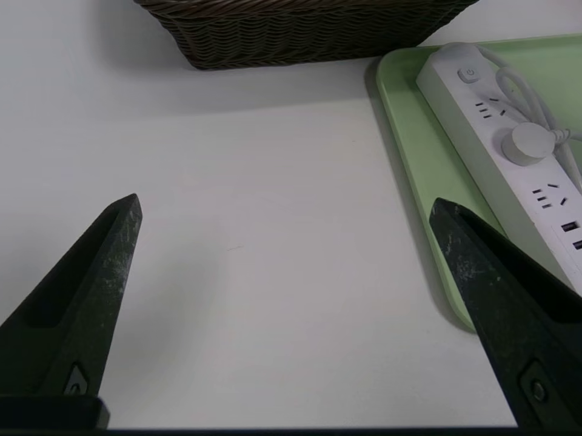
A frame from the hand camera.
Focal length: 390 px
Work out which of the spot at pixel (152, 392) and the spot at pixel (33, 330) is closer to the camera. The spot at pixel (33, 330) is nearer.
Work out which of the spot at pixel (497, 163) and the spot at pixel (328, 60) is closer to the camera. The spot at pixel (497, 163) is nearer.
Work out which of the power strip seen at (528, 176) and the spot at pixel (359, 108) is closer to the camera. The power strip seen at (528, 176) is nearer.
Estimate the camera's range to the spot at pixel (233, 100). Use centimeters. It's about 35.2cm away.
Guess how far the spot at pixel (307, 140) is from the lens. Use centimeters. Roughly 34.3cm.
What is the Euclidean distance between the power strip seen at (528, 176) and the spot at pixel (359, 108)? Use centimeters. The distance is about 14.5cm.
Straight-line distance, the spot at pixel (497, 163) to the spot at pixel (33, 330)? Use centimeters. Roughly 32.6cm in a straight line.
